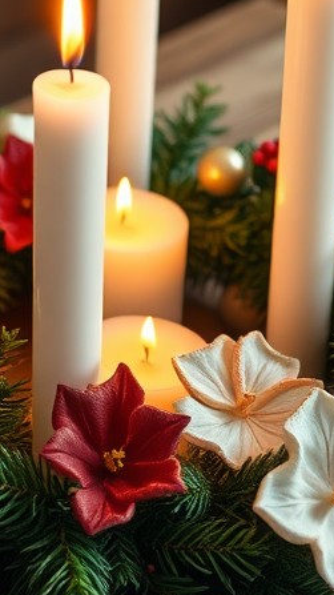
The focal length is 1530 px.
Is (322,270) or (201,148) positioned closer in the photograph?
(322,270)

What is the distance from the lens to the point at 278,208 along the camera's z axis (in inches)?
33.0

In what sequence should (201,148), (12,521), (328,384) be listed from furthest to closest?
(201,148)
(328,384)
(12,521)

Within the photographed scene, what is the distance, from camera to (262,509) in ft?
2.33

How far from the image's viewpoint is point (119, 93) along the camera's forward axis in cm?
93

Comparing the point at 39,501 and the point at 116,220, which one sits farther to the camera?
the point at 116,220

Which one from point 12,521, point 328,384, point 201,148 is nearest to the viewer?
point 12,521

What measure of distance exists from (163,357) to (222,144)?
0.38 m

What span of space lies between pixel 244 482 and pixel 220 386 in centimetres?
5

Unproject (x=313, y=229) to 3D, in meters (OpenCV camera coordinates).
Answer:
(0.08, -0.04, 0.84)

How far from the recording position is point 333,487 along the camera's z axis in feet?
2.44

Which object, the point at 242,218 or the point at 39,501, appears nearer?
the point at 39,501

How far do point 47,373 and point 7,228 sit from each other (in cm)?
16

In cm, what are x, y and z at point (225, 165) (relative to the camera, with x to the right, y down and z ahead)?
(4, -8, 98)

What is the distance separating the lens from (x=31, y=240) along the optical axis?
92cm

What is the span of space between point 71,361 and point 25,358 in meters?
0.18

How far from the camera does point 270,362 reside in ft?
2.61

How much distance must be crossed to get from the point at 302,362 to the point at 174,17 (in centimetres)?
167

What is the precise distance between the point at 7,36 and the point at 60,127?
1623 mm

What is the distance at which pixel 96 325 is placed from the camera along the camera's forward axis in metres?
0.76

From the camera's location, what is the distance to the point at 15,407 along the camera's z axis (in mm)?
788

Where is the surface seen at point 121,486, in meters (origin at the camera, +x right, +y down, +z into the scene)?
(-0.02, 0.09, 0.73)

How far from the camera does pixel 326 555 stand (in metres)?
0.72
